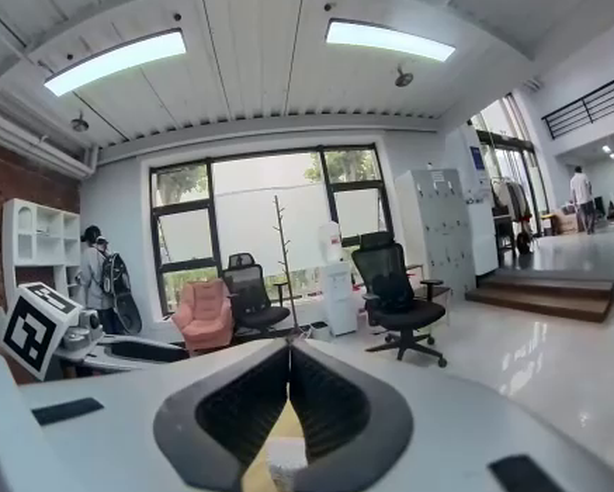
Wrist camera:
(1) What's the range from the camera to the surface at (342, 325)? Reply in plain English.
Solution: The surface at (342, 325) sits 239.6 centimeters from the camera.
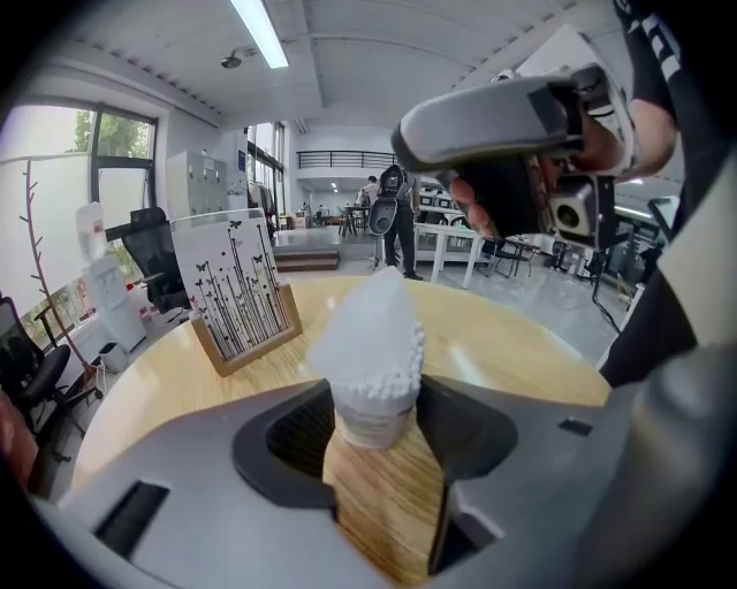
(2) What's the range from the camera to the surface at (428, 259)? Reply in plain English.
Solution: The surface at (428, 259) sits 289.8 centimeters from the camera.
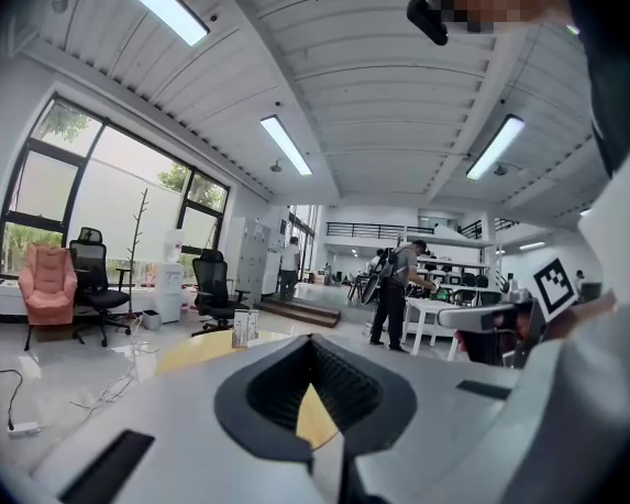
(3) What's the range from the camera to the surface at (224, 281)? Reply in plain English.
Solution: The surface at (224, 281) sits 205.6 centimeters from the camera.
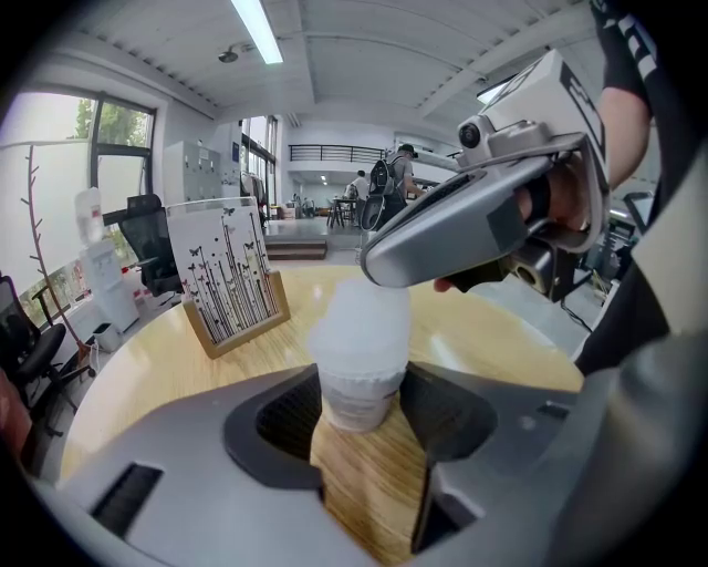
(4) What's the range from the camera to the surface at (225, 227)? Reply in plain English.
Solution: The surface at (225, 227) sits 12.9 centimeters from the camera.
